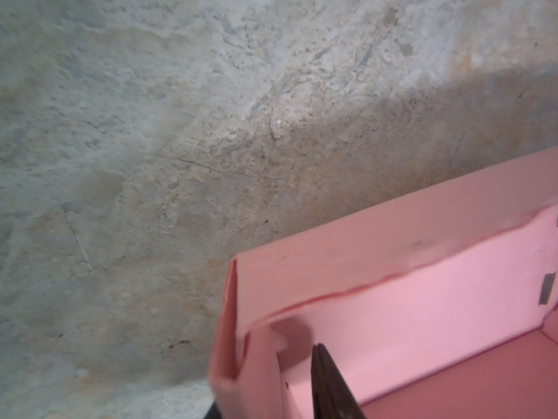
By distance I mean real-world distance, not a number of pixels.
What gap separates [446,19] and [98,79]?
14.0cm

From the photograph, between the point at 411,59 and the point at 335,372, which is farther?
the point at 411,59

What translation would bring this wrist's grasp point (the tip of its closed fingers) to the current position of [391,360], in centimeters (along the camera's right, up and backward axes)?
(5.5, -1.4, -1.9)

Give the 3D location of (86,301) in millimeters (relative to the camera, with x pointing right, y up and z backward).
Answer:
(-77, -34, -94)

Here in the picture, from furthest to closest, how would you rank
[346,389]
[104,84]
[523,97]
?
1. [523,97]
2. [104,84]
3. [346,389]

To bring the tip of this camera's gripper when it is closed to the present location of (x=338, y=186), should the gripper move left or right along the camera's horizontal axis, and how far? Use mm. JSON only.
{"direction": "right", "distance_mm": 25}

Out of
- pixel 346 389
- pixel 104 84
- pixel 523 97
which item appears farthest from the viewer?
pixel 523 97

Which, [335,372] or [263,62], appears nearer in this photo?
[335,372]

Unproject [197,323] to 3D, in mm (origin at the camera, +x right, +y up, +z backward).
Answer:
(-35, -46, -100)

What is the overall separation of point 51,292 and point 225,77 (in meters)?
0.103

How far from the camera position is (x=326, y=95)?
0.099 m

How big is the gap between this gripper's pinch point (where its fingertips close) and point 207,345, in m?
0.035

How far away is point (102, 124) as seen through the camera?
8.9 cm

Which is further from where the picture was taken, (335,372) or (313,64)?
(313,64)

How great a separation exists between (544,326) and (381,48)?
0.164 metres

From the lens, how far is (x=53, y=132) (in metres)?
0.087

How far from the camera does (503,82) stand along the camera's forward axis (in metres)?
0.109

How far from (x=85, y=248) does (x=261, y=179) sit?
0.073m

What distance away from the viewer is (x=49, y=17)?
84mm

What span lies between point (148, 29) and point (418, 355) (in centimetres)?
17.6

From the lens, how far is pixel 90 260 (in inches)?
3.63

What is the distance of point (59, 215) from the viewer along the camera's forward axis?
0.090m

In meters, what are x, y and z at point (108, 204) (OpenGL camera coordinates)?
(-0.065, 0.002, -0.091)

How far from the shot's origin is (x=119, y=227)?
0.093 metres

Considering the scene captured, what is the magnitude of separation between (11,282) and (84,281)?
0.025 m

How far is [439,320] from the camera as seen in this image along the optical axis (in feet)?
0.362

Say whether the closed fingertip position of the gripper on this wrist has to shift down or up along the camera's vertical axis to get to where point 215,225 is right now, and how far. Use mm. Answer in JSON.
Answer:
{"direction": "up", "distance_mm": 49}
